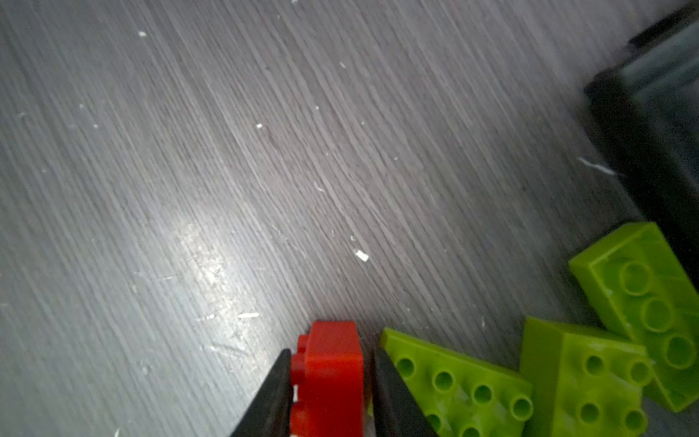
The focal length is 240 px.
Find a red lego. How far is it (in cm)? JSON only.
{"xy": [328, 360], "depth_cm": 7.7}
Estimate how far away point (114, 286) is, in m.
0.11
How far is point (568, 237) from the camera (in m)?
0.11
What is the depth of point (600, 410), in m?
0.09
